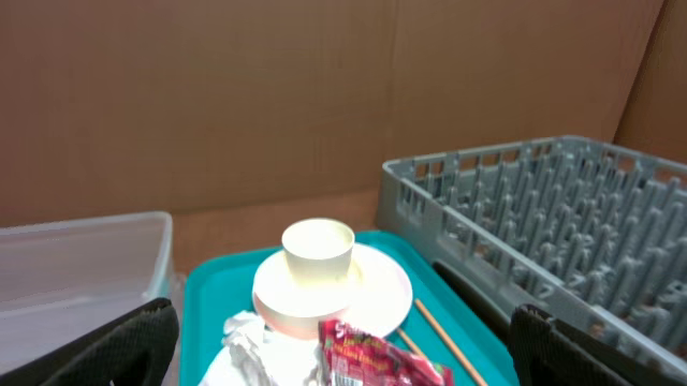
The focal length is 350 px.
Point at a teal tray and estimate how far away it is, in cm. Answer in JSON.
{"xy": [220, 280], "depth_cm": 44.7}
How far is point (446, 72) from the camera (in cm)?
66.9
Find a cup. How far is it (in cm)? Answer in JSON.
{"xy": [318, 239], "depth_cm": 37.8}
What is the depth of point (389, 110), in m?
0.661
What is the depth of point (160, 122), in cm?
53.6
